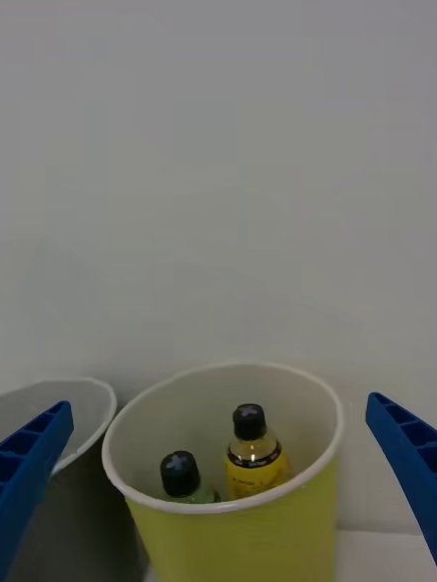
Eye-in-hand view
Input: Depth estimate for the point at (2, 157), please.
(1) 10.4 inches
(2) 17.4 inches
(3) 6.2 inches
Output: (2) 17.4 inches
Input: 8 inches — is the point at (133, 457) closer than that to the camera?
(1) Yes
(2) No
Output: (2) No
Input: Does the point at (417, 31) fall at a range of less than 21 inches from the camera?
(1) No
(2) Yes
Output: (2) Yes
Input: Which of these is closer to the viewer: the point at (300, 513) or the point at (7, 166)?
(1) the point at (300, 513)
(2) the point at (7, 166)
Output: (1) the point at (300, 513)
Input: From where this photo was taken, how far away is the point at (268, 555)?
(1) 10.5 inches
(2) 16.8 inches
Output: (1) 10.5 inches
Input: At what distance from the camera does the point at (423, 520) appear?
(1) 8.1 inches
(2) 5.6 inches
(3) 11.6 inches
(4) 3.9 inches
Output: (4) 3.9 inches
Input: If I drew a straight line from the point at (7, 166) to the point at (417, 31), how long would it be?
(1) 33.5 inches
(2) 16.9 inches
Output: (2) 16.9 inches
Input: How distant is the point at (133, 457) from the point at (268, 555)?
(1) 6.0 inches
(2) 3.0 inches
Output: (1) 6.0 inches
